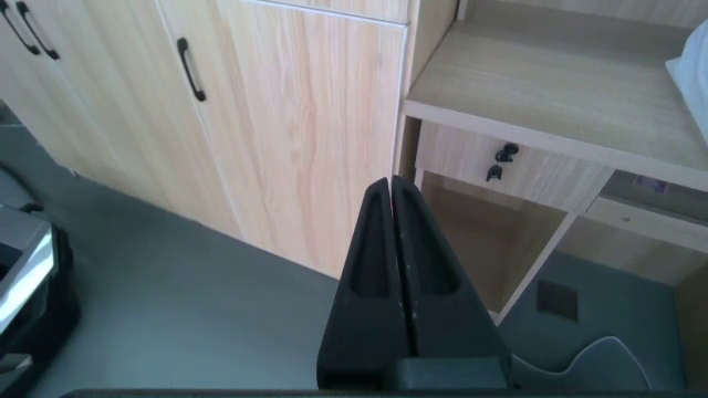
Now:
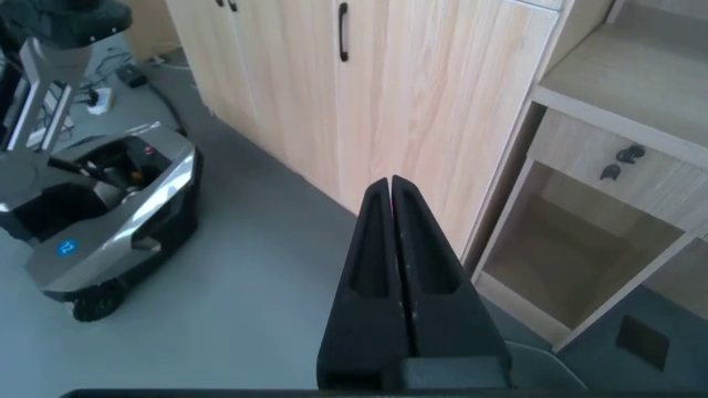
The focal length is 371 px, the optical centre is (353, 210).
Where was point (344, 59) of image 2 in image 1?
[201, 98]
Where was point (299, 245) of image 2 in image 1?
[211, 302]
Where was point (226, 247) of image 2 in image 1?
[123, 329]
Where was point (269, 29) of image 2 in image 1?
[104, 74]
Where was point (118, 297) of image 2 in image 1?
out of view
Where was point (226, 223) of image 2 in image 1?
[117, 301]
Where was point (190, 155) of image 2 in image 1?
[47, 235]
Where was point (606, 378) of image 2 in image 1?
[536, 347]
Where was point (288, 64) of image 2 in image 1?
[140, 110]
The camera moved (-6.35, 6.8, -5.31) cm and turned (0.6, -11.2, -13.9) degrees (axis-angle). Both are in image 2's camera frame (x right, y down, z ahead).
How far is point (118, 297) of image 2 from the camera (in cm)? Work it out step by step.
Same point in image 1: out of view, so can't triangulate
Estimated depth ≈ 91.4 cm
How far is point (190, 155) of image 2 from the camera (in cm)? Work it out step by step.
Same point in image 1: (47, 235)
Lens distortion: small
With the camera's turn undone = (47, 235) rotated by (-0.6, 11.2, 13.9) degrees = (155, 179)
Shift in x = 155 − 190 = -35 px
Pixels from centre = 155 − 353 = -198 px
Depth = (focal length × move right − pixels from centre × move ahead) / shift = (371 × (-6.35) − (-198) × (-5.31)) / (-35) = (-2355.85 − 1051.38) / (-35) = -3407.23 / (-35) = 97.3 cm
